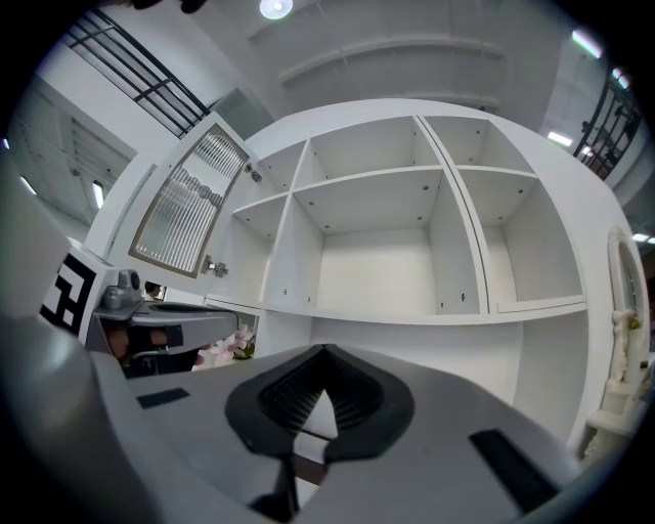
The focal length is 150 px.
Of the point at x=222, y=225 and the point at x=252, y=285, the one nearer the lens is the point at x=222, y=225.
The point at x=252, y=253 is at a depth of 0.61 m.
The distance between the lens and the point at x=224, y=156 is 0.45 m.
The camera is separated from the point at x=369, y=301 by 0.46 m.
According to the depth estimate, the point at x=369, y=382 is 0.06 m from the camera.
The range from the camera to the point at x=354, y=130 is 0.46 m.
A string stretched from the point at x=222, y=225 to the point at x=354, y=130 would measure 0.59 m.
